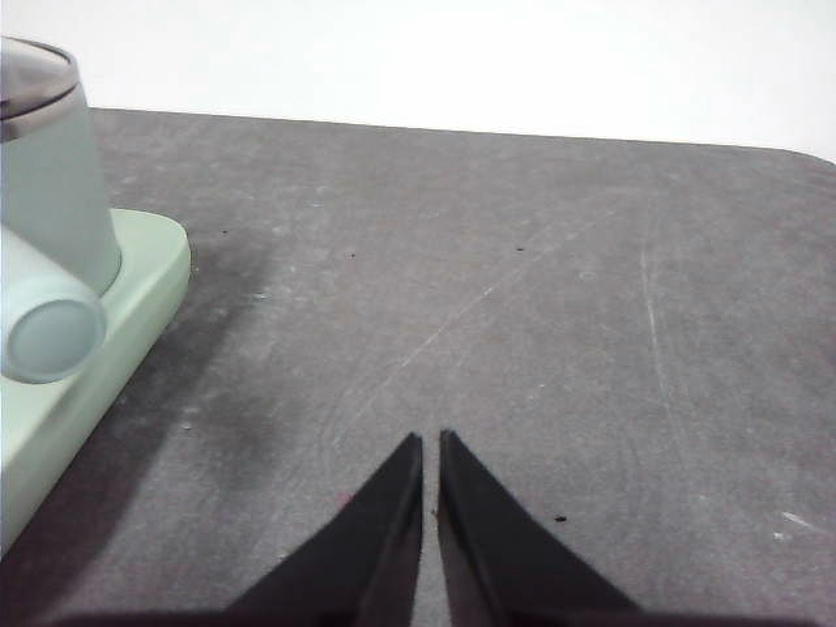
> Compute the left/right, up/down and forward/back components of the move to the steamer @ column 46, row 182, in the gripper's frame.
5.8 in to the left, 1.4 in up, 5.0 in forward
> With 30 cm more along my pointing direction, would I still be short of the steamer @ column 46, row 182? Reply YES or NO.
NO
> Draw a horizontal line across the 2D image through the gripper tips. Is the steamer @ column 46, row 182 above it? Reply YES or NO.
YES
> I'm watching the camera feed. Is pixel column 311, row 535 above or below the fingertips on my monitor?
below
